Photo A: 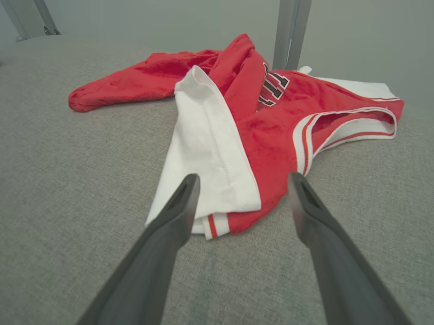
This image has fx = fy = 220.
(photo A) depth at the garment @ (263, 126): 7.6 inches
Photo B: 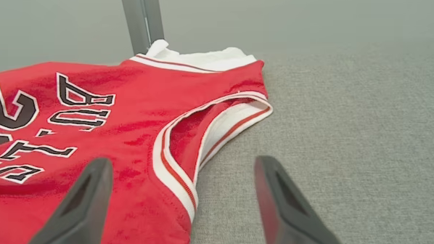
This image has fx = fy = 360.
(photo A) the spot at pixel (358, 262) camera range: 2.4 inches
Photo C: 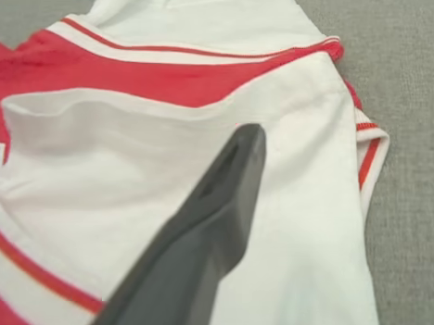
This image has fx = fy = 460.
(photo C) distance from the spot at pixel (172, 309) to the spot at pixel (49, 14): 11.2 inches
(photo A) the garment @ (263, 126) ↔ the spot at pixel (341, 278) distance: 5.9 inches
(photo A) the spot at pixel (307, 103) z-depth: 9.1 inches
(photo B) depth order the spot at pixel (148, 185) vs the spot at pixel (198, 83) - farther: The spot at pixel (198, 83)
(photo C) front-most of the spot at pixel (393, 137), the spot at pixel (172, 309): The spot at pixel (172, 309)
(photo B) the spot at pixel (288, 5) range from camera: 26.3 inches
